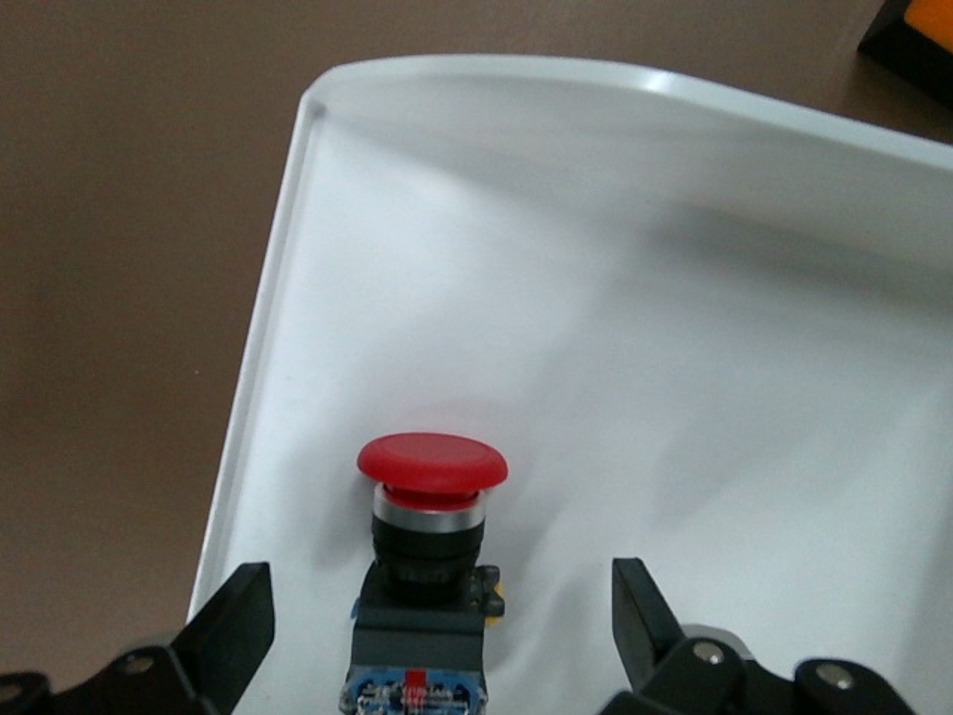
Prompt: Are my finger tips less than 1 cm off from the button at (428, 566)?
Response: No

